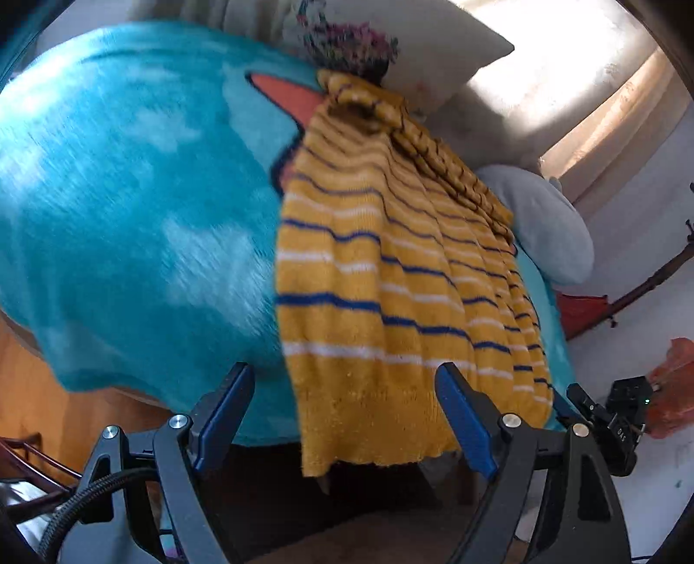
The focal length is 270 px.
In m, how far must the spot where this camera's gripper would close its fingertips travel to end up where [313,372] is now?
0.03

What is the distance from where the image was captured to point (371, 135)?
249mm

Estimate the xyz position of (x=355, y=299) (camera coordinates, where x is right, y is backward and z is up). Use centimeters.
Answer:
(0.5, -12.4, -0.2)

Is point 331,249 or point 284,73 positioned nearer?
point 331,249

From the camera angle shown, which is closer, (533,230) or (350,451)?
(350,451)

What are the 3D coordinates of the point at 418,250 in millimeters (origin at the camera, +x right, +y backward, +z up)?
(53, -187, 32)

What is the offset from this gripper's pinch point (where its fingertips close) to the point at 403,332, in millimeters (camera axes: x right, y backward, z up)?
(31, -7, 15)

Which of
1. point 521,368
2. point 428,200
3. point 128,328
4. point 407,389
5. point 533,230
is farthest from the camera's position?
point 533,230

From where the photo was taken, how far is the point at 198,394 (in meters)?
0.11

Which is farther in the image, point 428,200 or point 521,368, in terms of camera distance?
point 428,200

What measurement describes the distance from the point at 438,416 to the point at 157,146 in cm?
22.8

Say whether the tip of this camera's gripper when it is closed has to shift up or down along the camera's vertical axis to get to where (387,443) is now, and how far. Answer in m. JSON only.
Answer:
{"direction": "down", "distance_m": 0.038}

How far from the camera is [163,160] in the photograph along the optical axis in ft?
0.37

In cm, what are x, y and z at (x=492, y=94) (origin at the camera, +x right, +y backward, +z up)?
(31.6, -38.5, 42.7)

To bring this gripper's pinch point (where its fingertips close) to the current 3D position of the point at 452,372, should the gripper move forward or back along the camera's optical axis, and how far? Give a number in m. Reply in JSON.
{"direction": "back", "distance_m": 0.033}

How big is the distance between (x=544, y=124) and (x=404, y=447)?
70.6 cm

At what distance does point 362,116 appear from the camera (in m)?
0.25

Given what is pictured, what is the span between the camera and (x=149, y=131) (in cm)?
11.5

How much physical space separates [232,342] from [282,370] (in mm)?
27

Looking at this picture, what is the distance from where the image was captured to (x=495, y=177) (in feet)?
1.64

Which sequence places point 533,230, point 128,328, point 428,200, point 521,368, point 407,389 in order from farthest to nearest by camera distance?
point 533,230 → point 428,200 → point 521,368 → point 407,389 → point 128,328

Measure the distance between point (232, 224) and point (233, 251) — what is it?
1.6cm

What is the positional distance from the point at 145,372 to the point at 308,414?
0.08 m

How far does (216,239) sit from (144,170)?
0.216 feet

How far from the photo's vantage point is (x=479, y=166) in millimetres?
572

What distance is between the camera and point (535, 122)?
40.4cm

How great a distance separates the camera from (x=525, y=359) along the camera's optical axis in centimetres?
20.4
